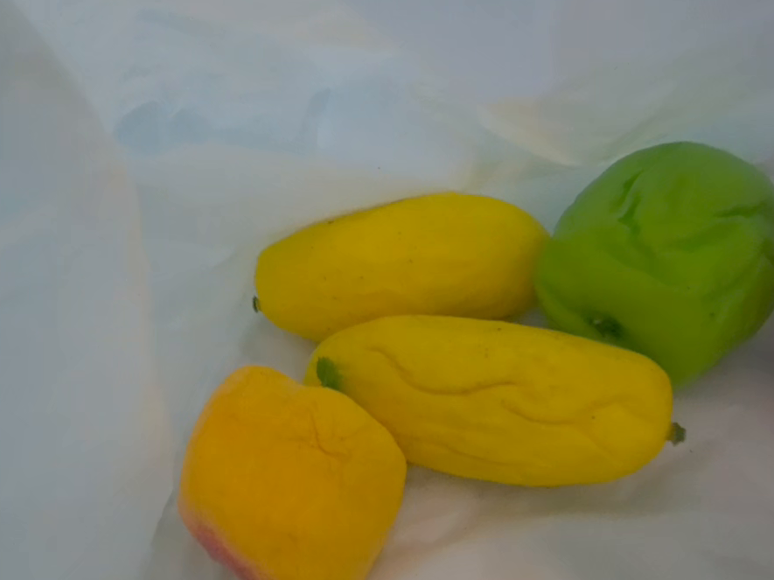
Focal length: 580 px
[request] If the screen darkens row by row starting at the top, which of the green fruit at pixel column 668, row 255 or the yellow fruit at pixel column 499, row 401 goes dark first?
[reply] the green fruit
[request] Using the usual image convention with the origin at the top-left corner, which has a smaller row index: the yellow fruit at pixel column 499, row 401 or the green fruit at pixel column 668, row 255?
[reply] the green fruit
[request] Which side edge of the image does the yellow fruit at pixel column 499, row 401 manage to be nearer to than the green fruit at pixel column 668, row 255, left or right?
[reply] left
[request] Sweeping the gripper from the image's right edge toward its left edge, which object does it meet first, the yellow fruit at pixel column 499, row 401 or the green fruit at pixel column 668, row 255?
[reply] the green fruit
